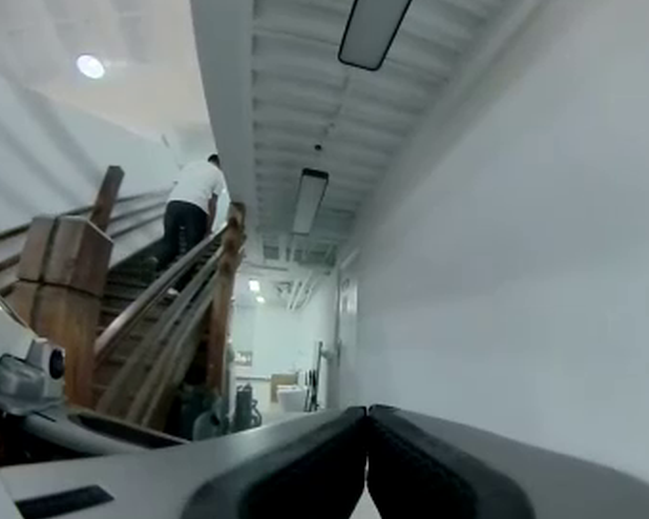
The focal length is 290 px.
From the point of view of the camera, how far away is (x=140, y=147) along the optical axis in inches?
127.24

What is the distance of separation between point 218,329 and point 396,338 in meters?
1.55

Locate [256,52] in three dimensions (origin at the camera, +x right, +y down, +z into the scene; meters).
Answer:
(-0.435, -1.211, 1.486)

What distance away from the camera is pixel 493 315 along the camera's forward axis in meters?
0.95

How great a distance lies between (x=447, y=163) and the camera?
1.43 meters

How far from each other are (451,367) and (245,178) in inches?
87.14

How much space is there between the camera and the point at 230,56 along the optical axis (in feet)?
4.31

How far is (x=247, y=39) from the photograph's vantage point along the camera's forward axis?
4.202ft

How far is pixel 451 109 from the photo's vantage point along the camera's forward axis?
1.41 m

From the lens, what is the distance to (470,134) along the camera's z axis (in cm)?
121.2

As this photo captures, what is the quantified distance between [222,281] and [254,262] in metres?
1.57

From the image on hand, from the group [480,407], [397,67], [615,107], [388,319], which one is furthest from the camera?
[388,319]

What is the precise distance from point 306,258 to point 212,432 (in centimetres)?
269.1

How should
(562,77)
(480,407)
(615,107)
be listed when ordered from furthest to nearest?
(480,407) → (562,77) → (615,107)

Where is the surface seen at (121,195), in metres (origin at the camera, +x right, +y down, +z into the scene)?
(-2.337, -0.715, 2.986)

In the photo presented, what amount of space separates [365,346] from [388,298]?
643mm

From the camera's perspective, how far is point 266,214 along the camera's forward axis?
11.956 ft

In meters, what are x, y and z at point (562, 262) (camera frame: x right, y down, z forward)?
(0.696, 0.008, 0.669)

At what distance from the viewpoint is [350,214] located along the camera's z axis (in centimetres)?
350.7

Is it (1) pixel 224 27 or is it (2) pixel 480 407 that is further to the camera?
(1) pixel 224 27

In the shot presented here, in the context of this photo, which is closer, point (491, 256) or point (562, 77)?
point (562, 77)

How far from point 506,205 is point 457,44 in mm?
1037

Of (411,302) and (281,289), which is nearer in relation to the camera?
(411,302)
